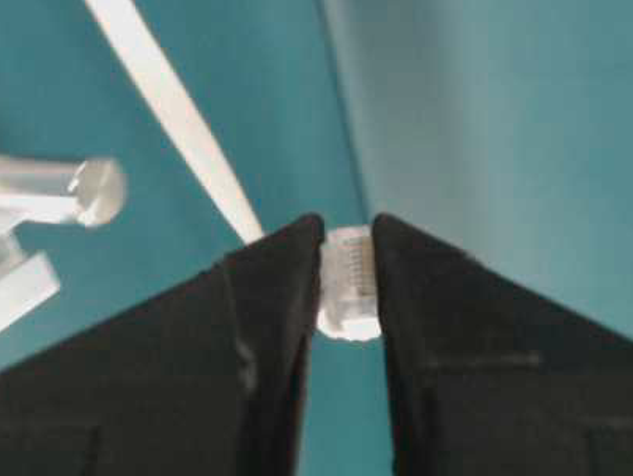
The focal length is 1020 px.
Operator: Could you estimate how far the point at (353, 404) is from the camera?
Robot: 37.1 centimetres
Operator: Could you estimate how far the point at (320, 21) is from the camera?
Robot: 34.7 centimetres
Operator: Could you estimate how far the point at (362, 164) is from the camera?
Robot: 36.6 centimetres
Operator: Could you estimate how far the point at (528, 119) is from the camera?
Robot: 34.2 centimetres
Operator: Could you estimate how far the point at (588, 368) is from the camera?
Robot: 8.7 centimetres
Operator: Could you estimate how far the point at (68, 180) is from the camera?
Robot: 17.7 centimetres
